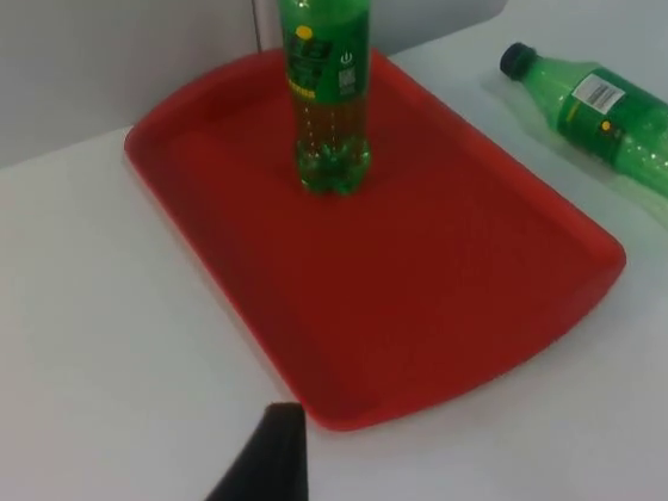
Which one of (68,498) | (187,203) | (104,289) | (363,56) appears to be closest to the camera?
(68,498)

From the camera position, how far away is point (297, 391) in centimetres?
45.1

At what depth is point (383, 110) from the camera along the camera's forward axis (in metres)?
0.652

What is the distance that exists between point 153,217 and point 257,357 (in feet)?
0.528

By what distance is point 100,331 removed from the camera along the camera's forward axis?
505 millimetres

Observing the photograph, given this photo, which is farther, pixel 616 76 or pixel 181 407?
pixel 616 76

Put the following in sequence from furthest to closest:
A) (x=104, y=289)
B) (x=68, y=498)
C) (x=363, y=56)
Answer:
1. (x=104, y=289)
2. (x=363, y=56)
3. (x=68, y=498)

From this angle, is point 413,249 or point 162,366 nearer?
point 162,366

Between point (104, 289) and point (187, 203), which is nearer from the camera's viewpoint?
point (104, 289)

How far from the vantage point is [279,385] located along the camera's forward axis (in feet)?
1.542

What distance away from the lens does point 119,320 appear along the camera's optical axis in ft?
1.673

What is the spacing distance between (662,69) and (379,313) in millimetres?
388

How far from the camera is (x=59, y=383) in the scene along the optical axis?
0.478 m

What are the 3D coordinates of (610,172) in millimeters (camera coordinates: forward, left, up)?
(590, -220, 62)

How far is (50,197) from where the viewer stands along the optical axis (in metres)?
0.596

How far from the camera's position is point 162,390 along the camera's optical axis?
47.1 cm

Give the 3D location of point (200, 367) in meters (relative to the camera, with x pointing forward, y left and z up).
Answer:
(0.481, 0.088, -0.077)

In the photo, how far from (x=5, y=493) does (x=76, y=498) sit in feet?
0.142

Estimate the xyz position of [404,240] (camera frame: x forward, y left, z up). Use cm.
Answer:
(54.7, -5.3, 0.8)

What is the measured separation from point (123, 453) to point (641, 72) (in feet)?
1.818

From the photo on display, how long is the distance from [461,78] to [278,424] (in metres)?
0.622

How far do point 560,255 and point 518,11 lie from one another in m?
0.340

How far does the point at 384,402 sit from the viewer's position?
45.0 cm
